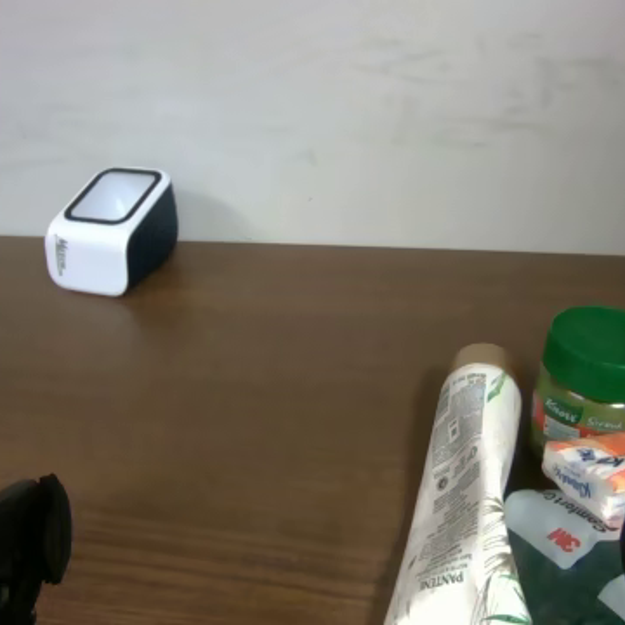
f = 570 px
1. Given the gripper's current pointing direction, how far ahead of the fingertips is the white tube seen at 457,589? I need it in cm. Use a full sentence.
The remaining forward travel before the fingers are even with the white tube seen at 457,589 is 7.9 centimeters.
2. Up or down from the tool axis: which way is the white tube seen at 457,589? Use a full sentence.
For pointing at the white tube seen at 457,589, the required vertical shift in the end effector's frame is down.
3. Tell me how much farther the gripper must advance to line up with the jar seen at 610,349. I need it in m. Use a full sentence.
Only counting the approach direction, the jar seen at 610,349 is forward of the fingertip plane by 0.188 meters.
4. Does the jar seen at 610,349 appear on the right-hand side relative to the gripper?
yes
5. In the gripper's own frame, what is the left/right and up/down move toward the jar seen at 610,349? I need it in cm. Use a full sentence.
The alignment correction needed for the jar seen at 610,349 in the gripper's own frame is 14.6 centimeters right and 7.0 centimeters down.
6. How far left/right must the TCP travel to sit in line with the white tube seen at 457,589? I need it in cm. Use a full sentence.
The left/right gap between the gripper fingers and the white tube seen at 457,589 measures 4.8 centimeters right.
